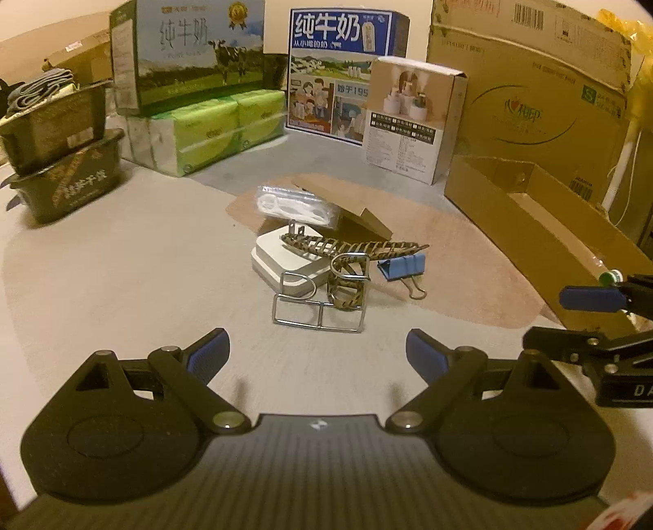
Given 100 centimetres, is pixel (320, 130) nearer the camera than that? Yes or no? Yes
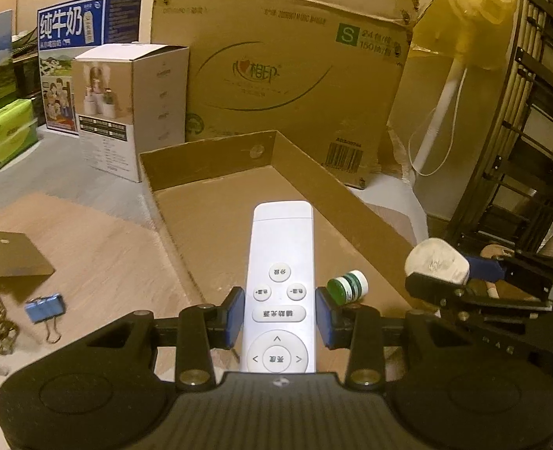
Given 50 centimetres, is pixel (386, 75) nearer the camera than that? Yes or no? Yes
